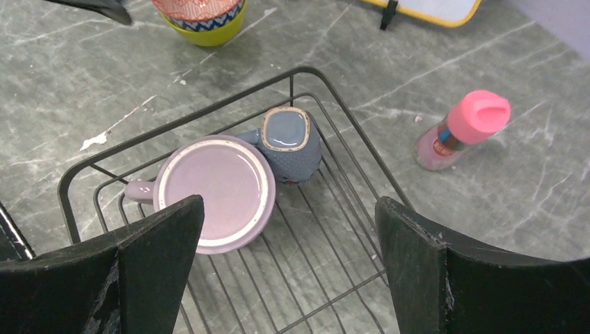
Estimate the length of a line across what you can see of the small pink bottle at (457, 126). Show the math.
True size ≈ 3.6 cm
Edge pixels: (447, 115), (473, 144)
Size in pixels = √((473 − 447)² + (144 − 115)²) = 39 px
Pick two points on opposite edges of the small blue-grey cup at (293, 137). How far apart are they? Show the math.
True size ≈ 5.2 cm
Edge pixels: (268, 161), (312, 121)
Size in pixels = √((312 − 268)² + (161 − 121)²) = 59 px
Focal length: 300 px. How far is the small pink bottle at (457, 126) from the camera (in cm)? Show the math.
Depth = focal length × true size ÷ size in pixels = 300 × 3.6 ÷ 39 = 27.7 cm
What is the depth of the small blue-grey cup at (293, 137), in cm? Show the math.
Depth = focal length × true size ÷ size in pixels = 300 × 5.2 ÷ 59 = 26.4 cm
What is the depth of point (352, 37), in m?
0.432
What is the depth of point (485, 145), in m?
0.389
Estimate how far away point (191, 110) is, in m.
0.393
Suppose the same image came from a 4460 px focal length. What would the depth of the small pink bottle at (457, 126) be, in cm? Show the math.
Depth = focal length × true size ÷ size in pixels = 4460 × 3.6 ÷ 39 = 411.7 cm
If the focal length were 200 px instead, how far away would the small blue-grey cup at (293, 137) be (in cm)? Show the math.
Depth = focal length × true size ÷ size in pixels = 200 × 5.2 ÷ 59 = 17.6 cm
